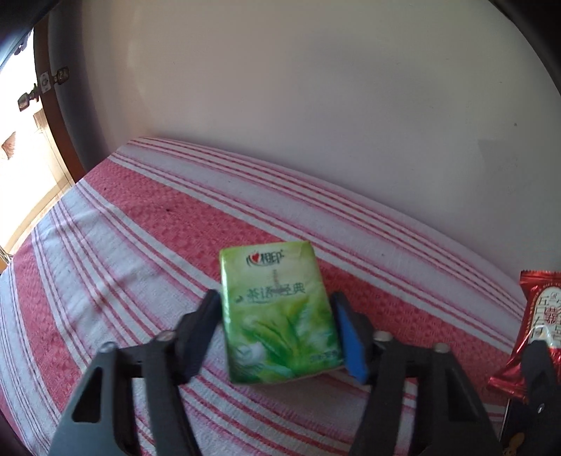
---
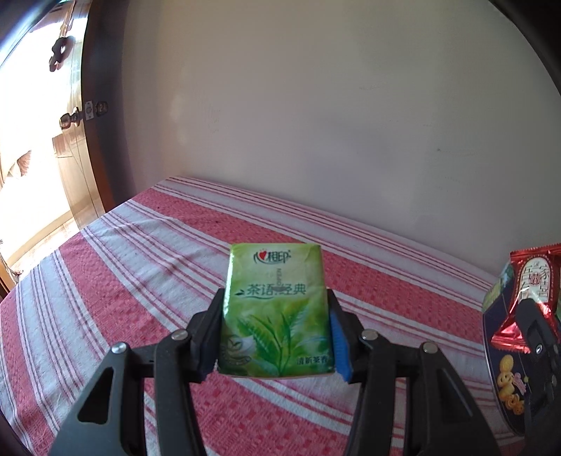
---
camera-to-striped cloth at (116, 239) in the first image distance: 14.8 centimeters
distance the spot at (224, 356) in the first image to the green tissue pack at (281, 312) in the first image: 4.4 centimeters
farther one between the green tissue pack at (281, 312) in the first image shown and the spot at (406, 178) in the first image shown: the spot at (406, 178) in the first image shown
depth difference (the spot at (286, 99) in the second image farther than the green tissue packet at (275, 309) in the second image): 16.7 centimeters
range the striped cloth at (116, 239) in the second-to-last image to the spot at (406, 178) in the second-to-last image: 26.3 centimeters
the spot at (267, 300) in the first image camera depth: 9.6 centimeters
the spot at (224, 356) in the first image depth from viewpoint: 10.2 centimeters
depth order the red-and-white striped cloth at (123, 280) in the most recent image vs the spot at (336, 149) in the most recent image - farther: the spot at (336, 149) in the most recent image
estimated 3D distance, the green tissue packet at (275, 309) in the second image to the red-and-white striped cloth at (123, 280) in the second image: 18.7 centimeters
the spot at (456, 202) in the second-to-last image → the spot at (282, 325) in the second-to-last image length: 19.0 centimeters
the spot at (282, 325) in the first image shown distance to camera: 8.9 centimeters
